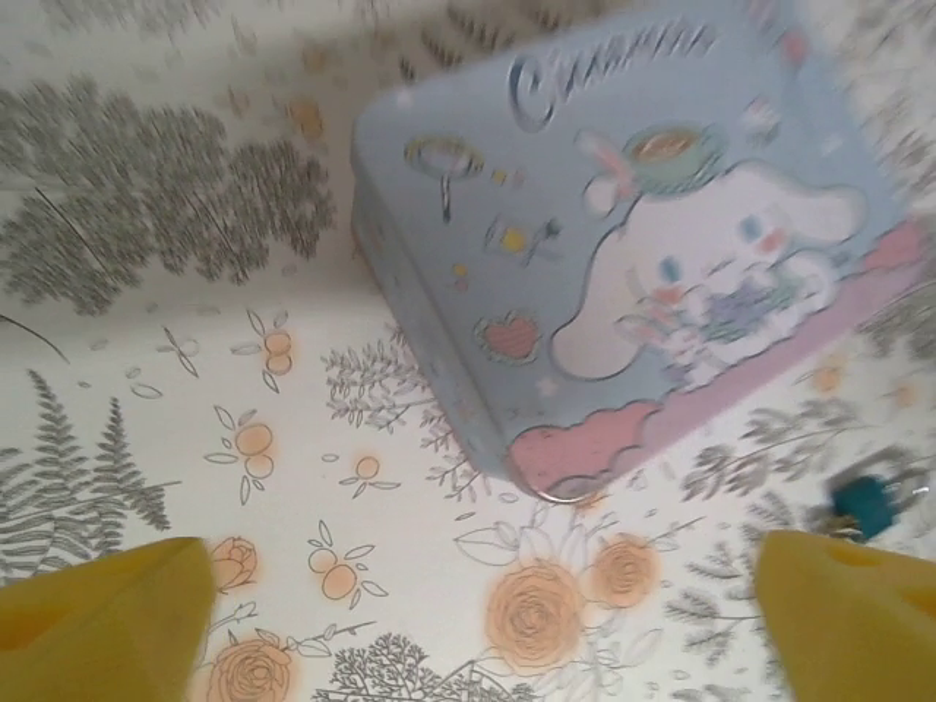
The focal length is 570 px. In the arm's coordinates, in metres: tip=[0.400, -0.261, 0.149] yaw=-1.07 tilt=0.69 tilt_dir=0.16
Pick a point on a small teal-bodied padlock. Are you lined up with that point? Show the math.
Small teal-bodied padlock: at (869, 500)
Where the gripper would land if it went straight down: (392, 506)
Error right in the picture ≈ 0.216 m
Error up in the picture ≈ -0.004 m
Picture right, in the arm's axes = (cos(yaw), sin(yaw)) = (cos(-1.07), sin(-1.07)) = (0.480, -0.877)
Picture up, in the arm's axes = (-sin(yaw), cos(yaw)) = (0.877, 0.480)
Move = error right × picture right + error up × picture up = 0.216 × (0.480, -0.877) + (-0.004) × (0.877, 0.480) = (0.100, -0.191) m
Goal = tip + move = (0.400, -0.261) + (0.100, -0.191) = (0.500, -0.452) m
Distance to move = √(0.100² + (-0.191)²) = 0.216 m
Lined up (within 0.02 m)? 0.216 ≥ 0.02, so no
